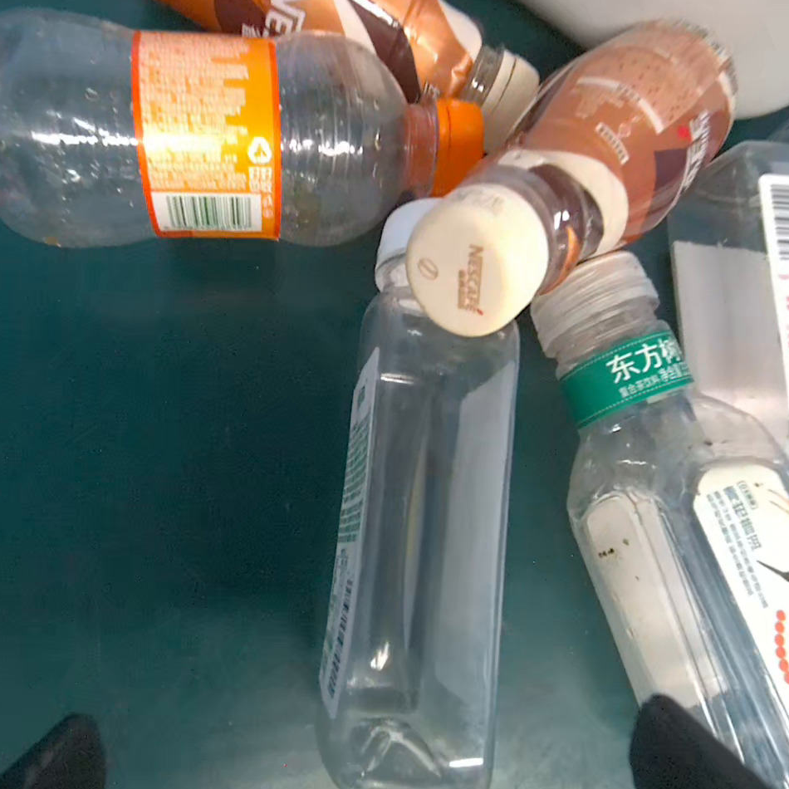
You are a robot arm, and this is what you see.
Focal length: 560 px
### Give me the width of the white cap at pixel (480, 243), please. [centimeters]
3.2

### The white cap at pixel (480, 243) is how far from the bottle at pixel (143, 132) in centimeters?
9.8

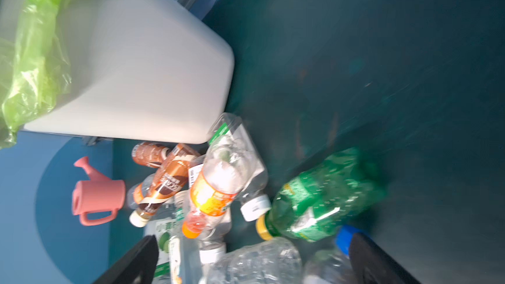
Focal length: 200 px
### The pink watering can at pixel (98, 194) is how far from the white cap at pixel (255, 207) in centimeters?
58.3

